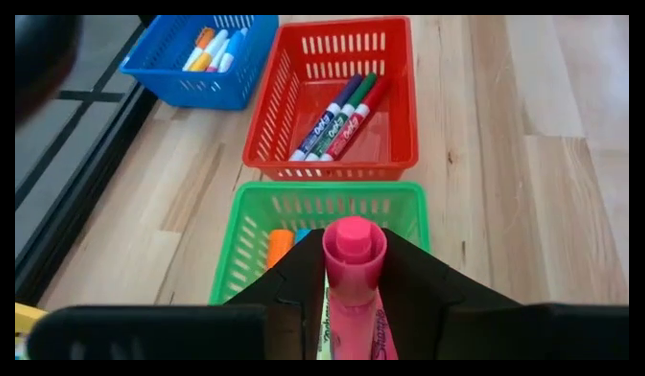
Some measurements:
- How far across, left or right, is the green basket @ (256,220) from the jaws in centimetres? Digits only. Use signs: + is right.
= -5.5
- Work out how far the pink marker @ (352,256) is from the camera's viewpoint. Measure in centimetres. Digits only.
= 8.9
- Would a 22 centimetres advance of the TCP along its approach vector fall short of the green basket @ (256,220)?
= no
